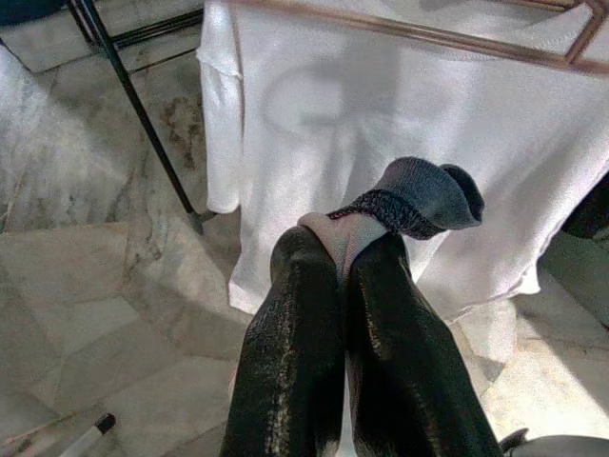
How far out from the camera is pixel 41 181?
0.973 meters

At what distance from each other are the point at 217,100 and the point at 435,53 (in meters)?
0.230

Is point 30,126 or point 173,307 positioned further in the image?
point 30,126

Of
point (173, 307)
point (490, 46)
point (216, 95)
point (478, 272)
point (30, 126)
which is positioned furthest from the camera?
point (30, 126)

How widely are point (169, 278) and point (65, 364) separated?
0.860ft

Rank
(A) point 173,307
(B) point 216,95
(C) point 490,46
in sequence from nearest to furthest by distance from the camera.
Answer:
(C) point 490,46
(B) point 216,95
(A) point 173,307

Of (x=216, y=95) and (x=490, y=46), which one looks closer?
(x=490, y=46)

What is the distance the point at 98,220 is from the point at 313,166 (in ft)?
2.245

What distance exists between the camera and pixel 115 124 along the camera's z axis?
1.071 m

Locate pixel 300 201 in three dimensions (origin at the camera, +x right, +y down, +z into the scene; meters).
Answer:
(-0.010, -0.037, 0.524)

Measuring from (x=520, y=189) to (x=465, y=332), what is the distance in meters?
0.485

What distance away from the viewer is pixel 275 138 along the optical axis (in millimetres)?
456

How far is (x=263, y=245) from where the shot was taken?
629 mm

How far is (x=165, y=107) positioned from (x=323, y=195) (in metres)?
0.804

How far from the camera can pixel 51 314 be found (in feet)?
2.714

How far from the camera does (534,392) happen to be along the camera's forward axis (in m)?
0.764

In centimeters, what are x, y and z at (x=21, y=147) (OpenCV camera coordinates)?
(-76.0, -21.8, 102.3)

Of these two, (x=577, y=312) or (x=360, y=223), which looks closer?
(x=360, y=223)

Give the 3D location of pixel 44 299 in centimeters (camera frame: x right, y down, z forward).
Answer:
(-57.4, 15.4, 84.0)

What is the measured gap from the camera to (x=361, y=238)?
0.078m

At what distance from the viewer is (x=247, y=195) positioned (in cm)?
55.5

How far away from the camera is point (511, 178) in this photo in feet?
1.370

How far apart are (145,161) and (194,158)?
12.9 centimetres
